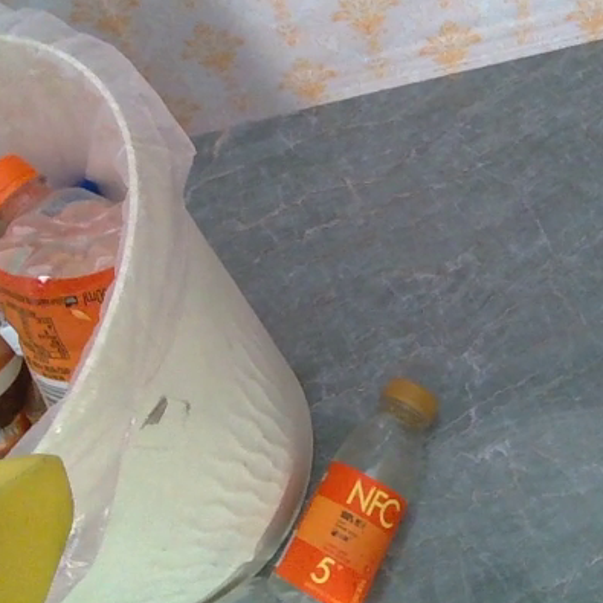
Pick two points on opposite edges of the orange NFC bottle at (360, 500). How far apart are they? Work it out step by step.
Physical size ≈ 5.6 cm
Endpoints: (322, 480), (400, 521)
Size in the image = √((400 − 322)² + (521 − 480)²) = 88 px
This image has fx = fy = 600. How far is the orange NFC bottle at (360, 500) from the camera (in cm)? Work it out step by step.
Depth = focal length × physical size ÷ size in the image = 600 × 5.6 ÷ 88 = 38.2 cm
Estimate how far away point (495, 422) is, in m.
0.435
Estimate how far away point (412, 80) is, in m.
0.607
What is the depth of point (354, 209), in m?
0.548
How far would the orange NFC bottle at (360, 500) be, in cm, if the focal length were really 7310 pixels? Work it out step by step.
Depth = focal length × physical size ÷ size in the image = 7310 × 5.6 ÷ 88 = 465.2 cm
